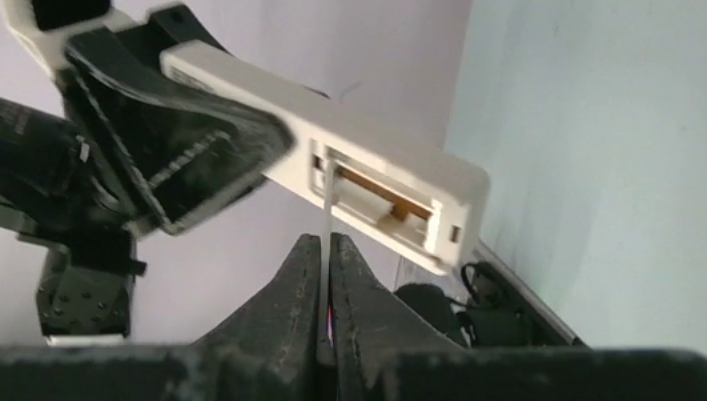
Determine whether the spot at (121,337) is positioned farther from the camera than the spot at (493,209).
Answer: no
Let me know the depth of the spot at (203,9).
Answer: about 65.2 cm
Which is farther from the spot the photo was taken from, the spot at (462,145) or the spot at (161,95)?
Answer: the spot at (462,145)
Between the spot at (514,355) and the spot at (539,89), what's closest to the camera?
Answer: the spot at (514,355)
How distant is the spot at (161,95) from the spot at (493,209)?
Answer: about 46.4 cm
